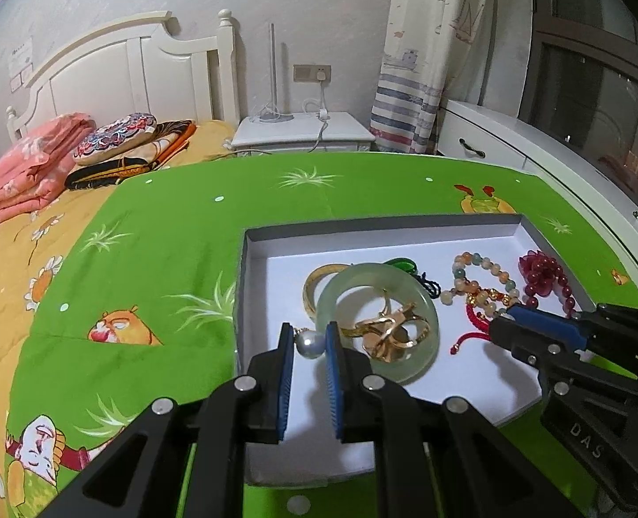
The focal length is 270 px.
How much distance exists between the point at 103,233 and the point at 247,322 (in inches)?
9.21

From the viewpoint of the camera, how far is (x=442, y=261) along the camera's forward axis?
0.22 meters

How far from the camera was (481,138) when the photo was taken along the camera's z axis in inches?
24.48

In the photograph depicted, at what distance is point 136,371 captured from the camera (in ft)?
0.46

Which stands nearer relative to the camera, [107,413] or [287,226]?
[107,413]

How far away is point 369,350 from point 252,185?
0.25 metres

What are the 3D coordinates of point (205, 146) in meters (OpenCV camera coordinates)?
(-0.422, -0.427, 0.897)

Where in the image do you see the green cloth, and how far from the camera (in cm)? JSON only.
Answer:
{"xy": [170, 222], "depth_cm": 26.0}

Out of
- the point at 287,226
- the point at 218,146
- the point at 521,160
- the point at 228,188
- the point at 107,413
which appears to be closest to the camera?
the point at 107,413

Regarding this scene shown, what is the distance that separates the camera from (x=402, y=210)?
287mm

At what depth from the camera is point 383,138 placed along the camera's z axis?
39.39 inches

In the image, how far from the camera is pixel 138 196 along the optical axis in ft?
1.00

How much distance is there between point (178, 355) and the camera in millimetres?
155

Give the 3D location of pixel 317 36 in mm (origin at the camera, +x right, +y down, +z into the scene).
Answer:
(1, -1020, 938)

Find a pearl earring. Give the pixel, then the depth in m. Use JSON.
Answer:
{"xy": [310, 343], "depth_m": 0.117}

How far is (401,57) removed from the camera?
79.9cm

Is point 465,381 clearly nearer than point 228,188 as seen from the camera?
Yes

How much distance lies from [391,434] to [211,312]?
0.16 m

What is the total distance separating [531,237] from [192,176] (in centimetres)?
43.3
